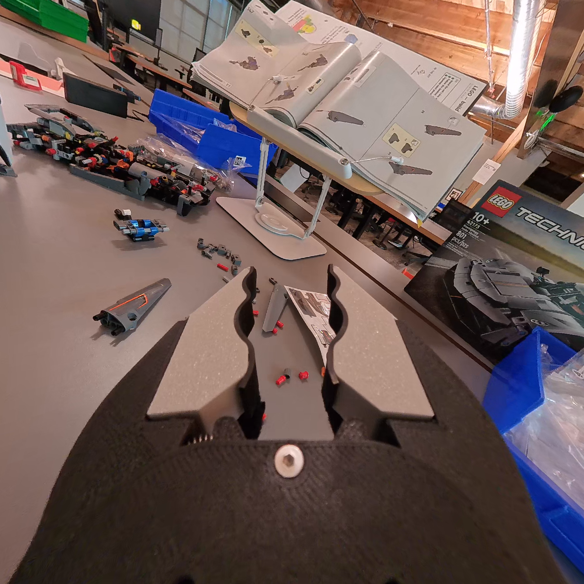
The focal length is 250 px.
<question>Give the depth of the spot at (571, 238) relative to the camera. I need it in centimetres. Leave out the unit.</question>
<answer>37.7</answer>
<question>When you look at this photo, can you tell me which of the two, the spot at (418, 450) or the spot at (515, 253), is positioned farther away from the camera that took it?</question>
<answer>spot at (515, 253)</answer>
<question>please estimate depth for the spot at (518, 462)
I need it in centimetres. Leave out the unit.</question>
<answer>22.3</answer>
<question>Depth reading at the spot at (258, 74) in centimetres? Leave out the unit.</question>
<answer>45.0</answer>
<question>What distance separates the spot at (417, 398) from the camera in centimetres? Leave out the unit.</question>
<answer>6.6</answer>
